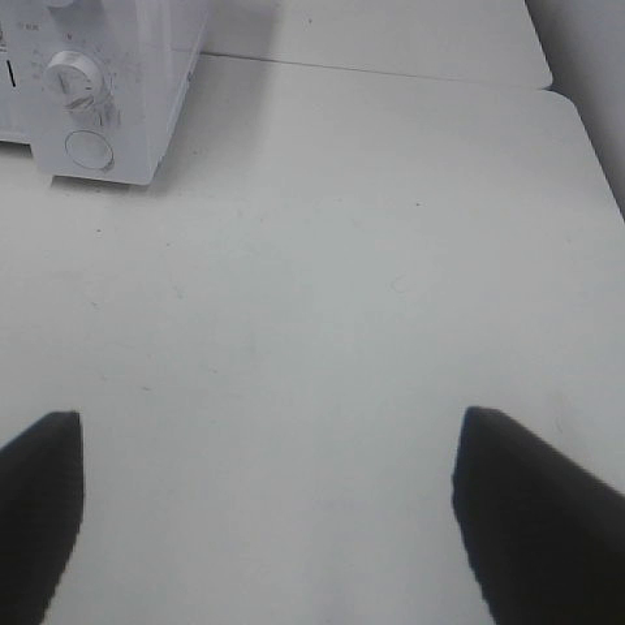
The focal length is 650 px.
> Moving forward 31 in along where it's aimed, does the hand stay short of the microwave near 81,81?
no
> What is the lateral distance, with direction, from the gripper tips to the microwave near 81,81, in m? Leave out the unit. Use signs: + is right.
-0.12
